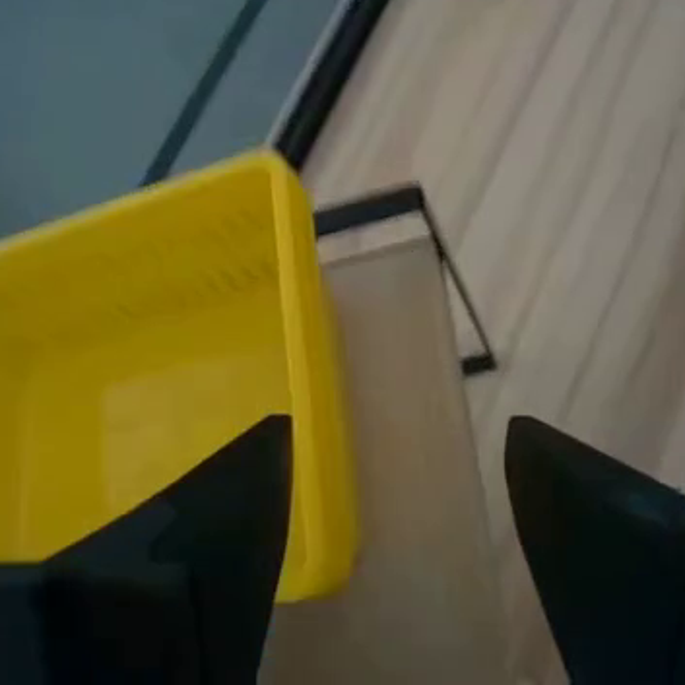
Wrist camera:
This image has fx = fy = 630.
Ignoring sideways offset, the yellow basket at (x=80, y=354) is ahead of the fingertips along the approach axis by 5.7 in.
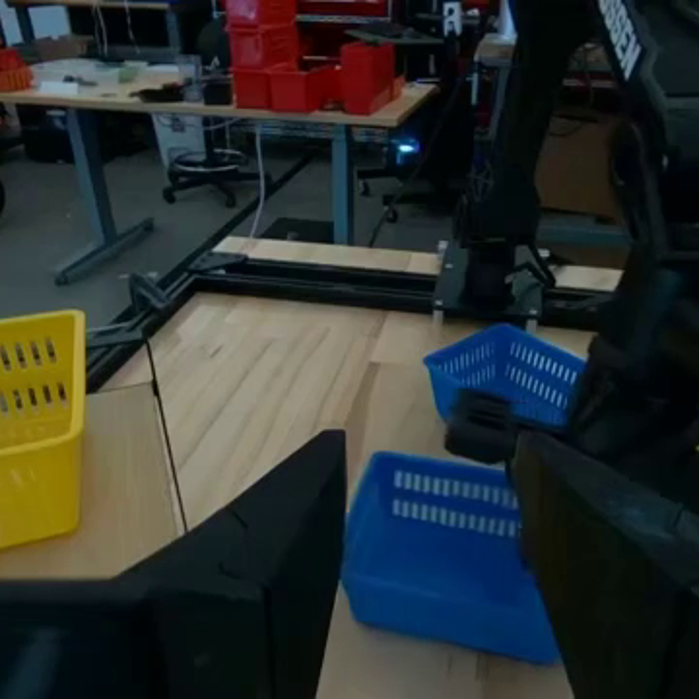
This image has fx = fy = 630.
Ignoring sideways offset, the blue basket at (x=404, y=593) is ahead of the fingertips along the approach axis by 7.9 in.
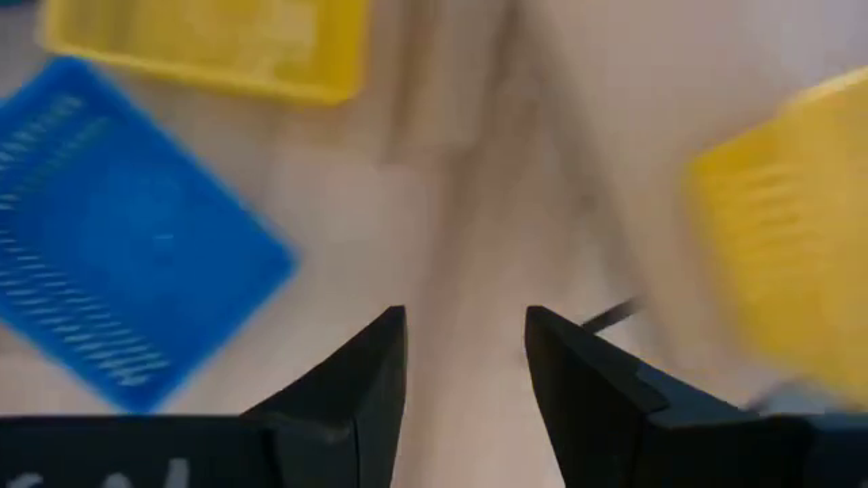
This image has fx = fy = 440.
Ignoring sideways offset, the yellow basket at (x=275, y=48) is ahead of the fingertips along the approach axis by 8.6 in.
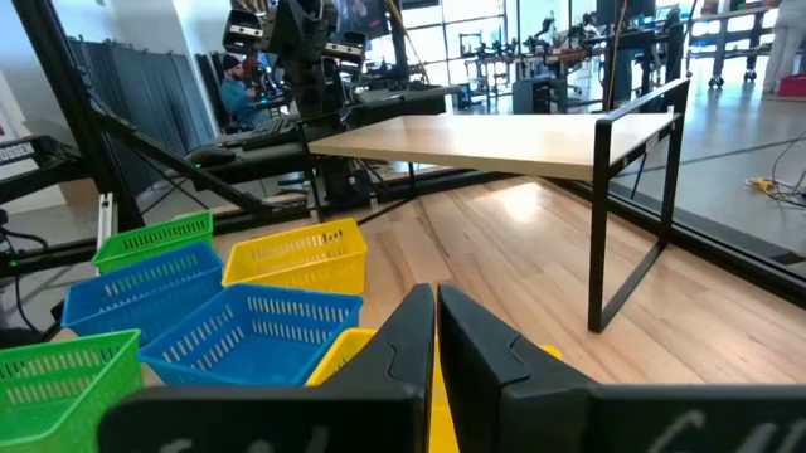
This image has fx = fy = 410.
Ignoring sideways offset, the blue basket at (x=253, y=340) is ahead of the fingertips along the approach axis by 9.5 in.
